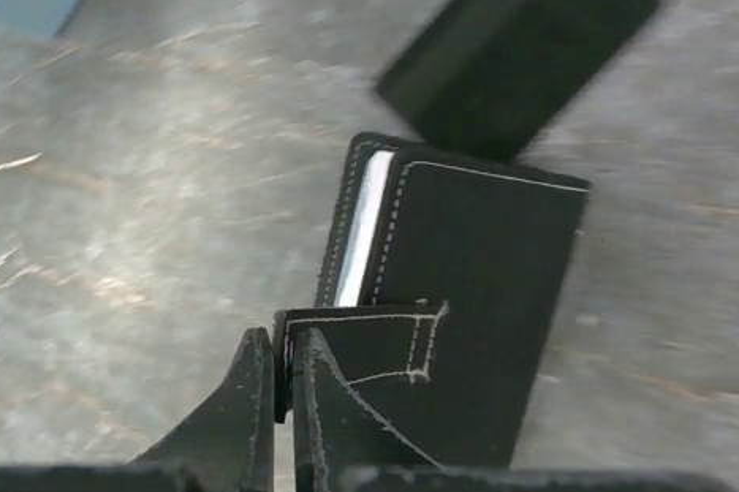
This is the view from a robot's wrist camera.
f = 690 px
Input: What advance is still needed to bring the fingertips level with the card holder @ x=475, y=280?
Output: 44 mm
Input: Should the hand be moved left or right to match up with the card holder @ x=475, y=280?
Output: Right
